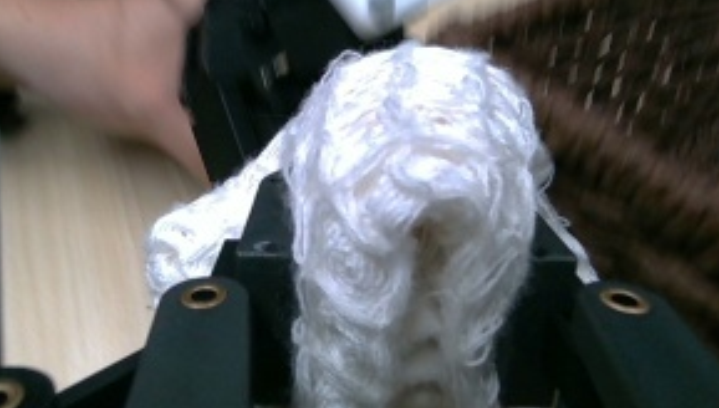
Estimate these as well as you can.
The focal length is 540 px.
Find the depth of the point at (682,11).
~7.3 in
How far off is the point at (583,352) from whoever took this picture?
~2.7 in
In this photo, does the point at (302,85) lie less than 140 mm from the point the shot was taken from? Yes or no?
no
